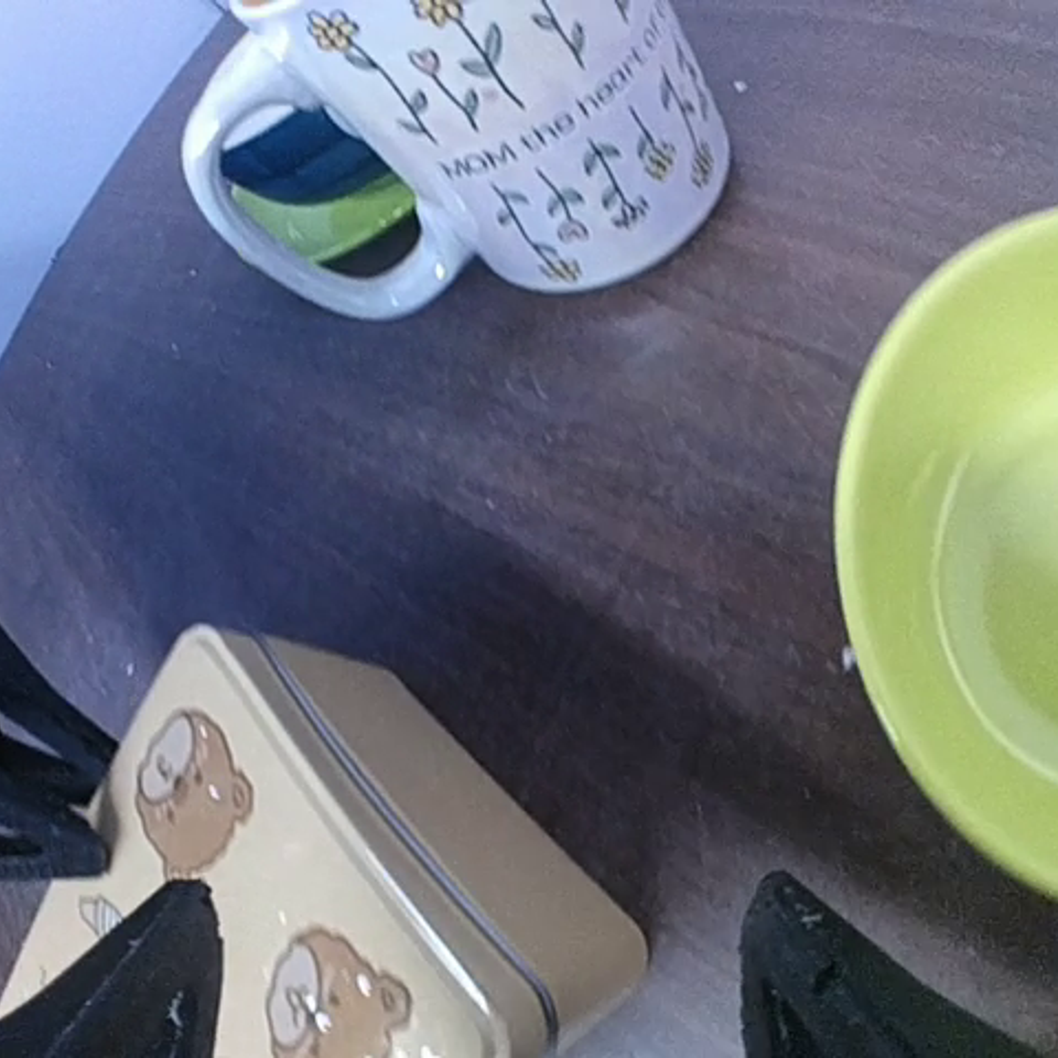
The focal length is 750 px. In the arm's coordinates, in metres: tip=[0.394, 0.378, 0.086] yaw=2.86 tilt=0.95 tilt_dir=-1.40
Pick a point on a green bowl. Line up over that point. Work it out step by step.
Green bowl: pixel (1015, 552)
Where the gripper would land: (650, 882)
Error right in the image ≈ 0.087 m
Error up in the image ≈ 0.054 m
Image right, in the arm's axes = (cos(yaw), sin(yaw)) = (cos(2.86), sin(2.86)) = (-0.961, 0.278)
Image up, in the arm's axes = (-sin(yaw), cos(yaw)) = (-0.278, -0.961)
Move = error right × image right + error up × image up = 0.087 × (-0.961, 0.278) + 0.054 × (-0.278, -0.961) = (-0.099, -0.028) m
New position = tip + move = (0.394, 0.378) + (-0.099, -0.028) = (0.295, 0.350) m
Length of the move = √((-0.099)² + (-0.028)²) = 0.103 m
Lined up to begin with (within 0.02 m)? 0.103 ≥ 0.02, so no
